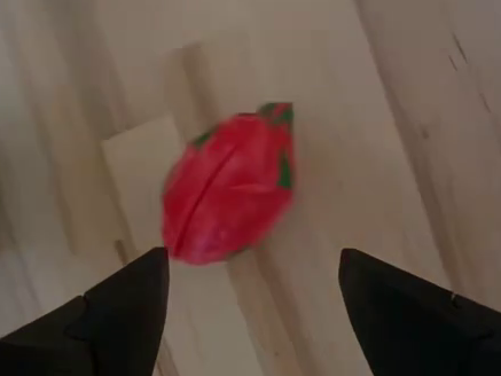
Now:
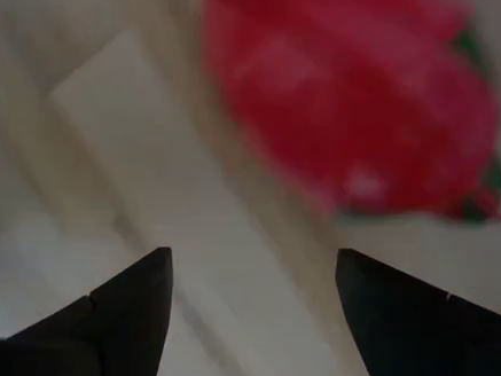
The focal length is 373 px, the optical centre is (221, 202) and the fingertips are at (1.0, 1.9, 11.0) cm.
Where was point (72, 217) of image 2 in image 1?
[83, 244]
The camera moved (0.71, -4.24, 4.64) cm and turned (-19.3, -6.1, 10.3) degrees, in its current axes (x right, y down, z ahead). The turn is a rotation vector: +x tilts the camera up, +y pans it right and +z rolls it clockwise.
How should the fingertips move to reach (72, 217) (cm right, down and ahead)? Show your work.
In image 1: (83, 244)
Lens distortion: small
Corrected for the turn = (83, 244) rotated by (19.3, 6.1, -10.3) degrees = (124, 138)
Shift in y = 138 − 217 = -79 px
Pixels from centre = 138 − 202 = -64 px
Depth = (focal length × move down − pixels from centre × move ahead) / shift = (373 × (-4.24) − (-64) × 4.64) / (-79) = (-1581.52 − (-296.96)) / (-79) = -1284.56 / (-79) = 16.3 cm
Right of the camera = (x − centre x) × depth / focal length = (72 − 221) × 16.3 / 373 = -6.5 cm
Down from the camera = (y − centre y) × depth / focal length = (217 − 202) × 16.3 / 373 = 0.7 cm
From the fingertips = (right, down, depth) − fingertips = (-6.5, 0.7, 16.3) − (1.0, 1.9, 11.0) = (-7.5, -1.2, 5.3) cm
Would closing now pinch that exact spot? no
